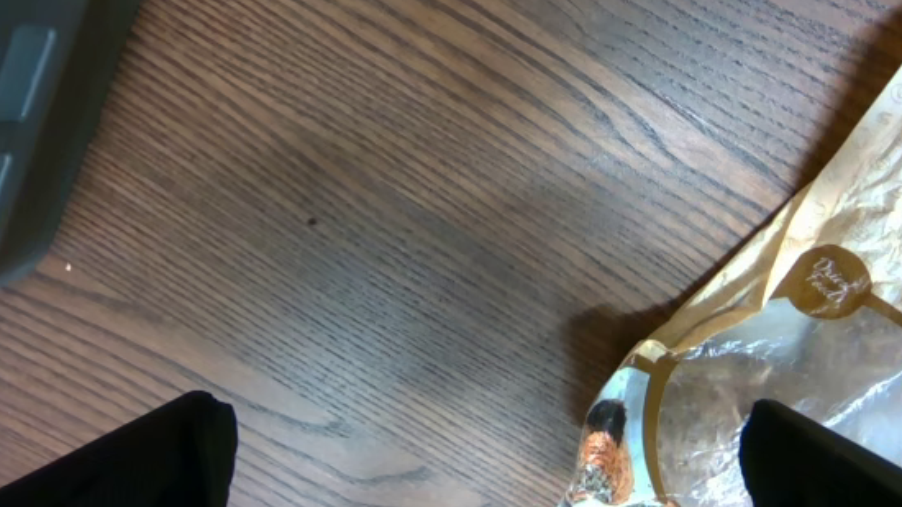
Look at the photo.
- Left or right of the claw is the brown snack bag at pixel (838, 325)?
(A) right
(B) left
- A
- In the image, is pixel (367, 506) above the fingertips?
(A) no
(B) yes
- A
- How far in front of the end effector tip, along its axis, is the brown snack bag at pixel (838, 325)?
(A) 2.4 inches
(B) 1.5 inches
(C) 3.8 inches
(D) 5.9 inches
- A
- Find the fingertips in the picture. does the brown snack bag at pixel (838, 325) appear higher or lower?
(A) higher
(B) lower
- A
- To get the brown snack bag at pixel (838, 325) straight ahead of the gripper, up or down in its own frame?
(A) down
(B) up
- A
